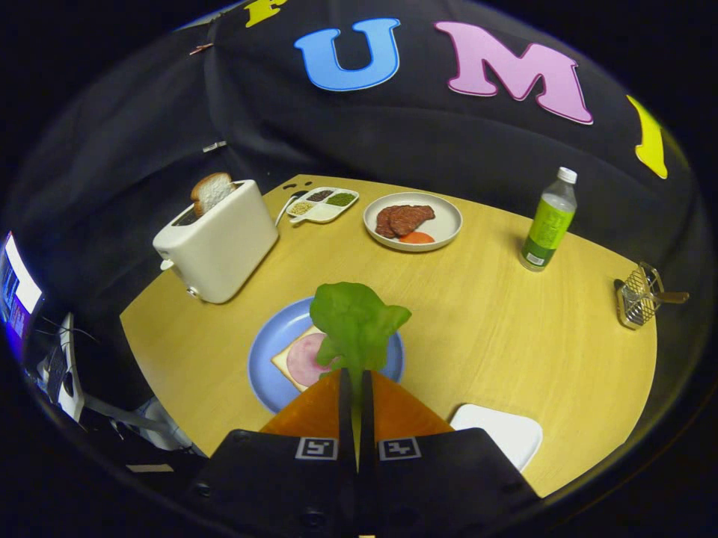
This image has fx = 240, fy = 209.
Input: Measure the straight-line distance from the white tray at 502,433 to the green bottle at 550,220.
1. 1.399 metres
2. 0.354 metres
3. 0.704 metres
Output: 2
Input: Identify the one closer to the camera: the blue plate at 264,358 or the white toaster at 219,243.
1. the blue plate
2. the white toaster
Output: 1
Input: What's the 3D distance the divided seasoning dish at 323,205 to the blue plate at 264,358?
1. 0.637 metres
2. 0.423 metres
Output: 2
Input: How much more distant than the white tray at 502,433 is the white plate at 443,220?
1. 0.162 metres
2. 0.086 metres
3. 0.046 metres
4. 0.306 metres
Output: 4
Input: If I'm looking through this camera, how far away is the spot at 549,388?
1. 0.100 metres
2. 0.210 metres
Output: 2
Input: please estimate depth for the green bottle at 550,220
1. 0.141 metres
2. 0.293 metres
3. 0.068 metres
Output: 2
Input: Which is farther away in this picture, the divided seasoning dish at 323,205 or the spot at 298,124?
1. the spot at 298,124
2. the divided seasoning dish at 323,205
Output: 1
